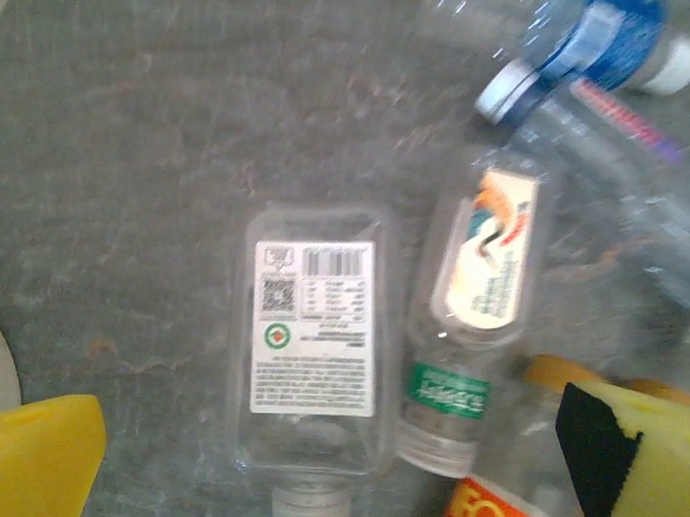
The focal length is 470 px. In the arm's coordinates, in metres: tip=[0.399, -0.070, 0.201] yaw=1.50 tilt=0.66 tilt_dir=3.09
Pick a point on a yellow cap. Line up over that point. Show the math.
Yellow cap: at (553, 372)
Going straight down, the gripper lands at: (337, 363)
Error right in the image ≈ 0.109 m
Error up in the image ≈ -0.006 m
Image right, in the arm's axes = (cos(yaw), sin(yaw)) = (cos(1.50), sin(1.50)) = (0.071, 0.997)
Image up, in the arm's axes = (-sin(yaw), cos(yaw)) = (-0.997, 0.071)
Move = error right * image right + error up * image up = 0.109 * (0.071, 0.997) + (-0.006) * (-0.997, 0.071) = (0.014, 0.108) m
Target = tip + move = (0.399, -0.070) + (0.014, 0.108) = (0.413, 0.038) m
Distance to move = sqrt(0.014^2 + 0.108^2) = 0.109 m
Lined up to begin with (within 0.02 m)? 0.109 >= 0.02, so no
